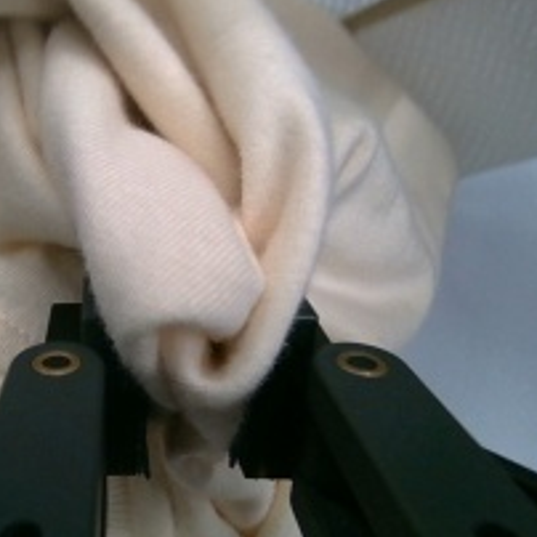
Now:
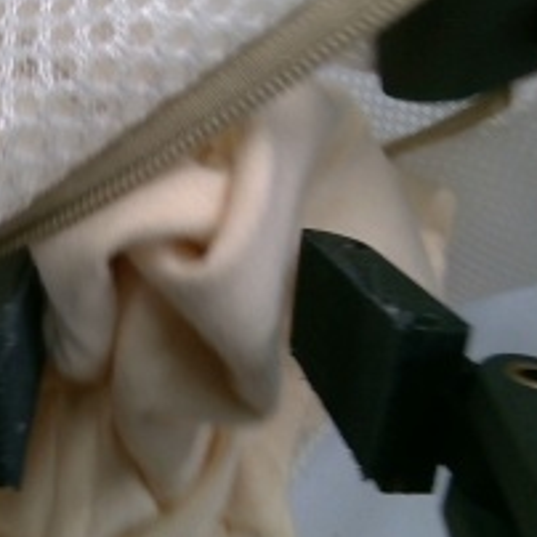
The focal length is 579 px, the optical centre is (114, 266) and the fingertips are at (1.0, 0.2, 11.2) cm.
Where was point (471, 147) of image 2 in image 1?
[457, 6]
